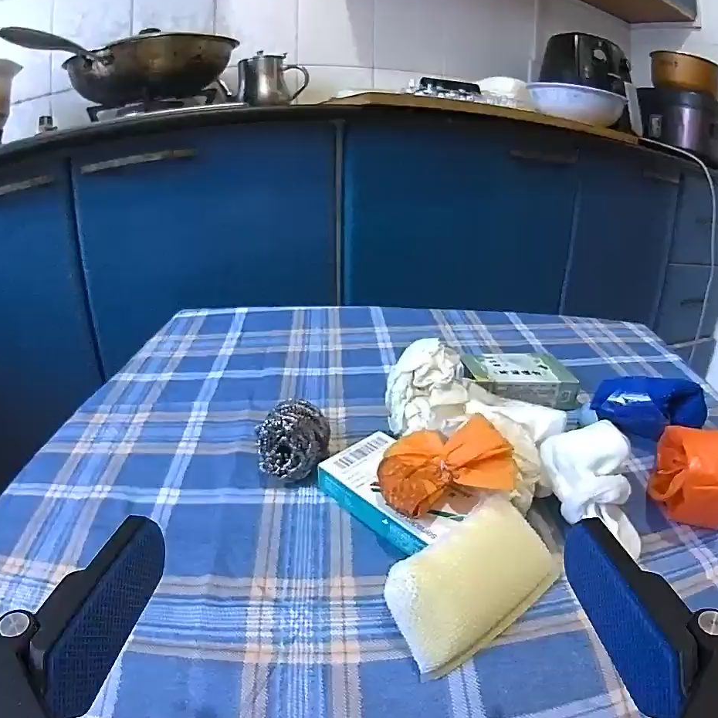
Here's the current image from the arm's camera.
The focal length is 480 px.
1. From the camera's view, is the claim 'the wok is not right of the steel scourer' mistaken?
no
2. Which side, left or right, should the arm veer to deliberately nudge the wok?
left
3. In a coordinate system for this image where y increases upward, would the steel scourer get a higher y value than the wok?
no
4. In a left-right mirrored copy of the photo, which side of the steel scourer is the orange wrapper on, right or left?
left
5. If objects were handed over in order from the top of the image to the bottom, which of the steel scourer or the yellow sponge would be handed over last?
the yellow sponge
